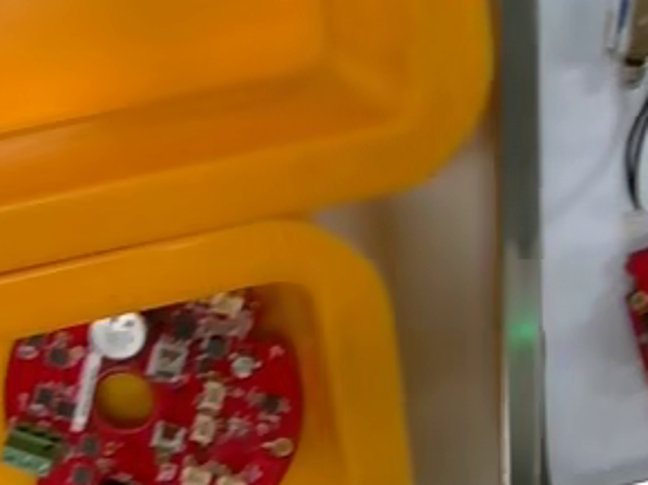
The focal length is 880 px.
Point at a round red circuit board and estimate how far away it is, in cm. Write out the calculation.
Pixel: (222, 421)
Edges: (9, 462), (299, 400)
Apparent size = √((299 − 9)² + (462 − 400)²) = 297 px
Physical size ≈ 8.9 cm
Distance = focal length × physical size / apparent size = 880 × 8.9 / 297 = 26.4 cm
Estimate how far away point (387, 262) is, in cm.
27.1
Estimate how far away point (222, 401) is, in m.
0.262
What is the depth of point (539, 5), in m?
0.226
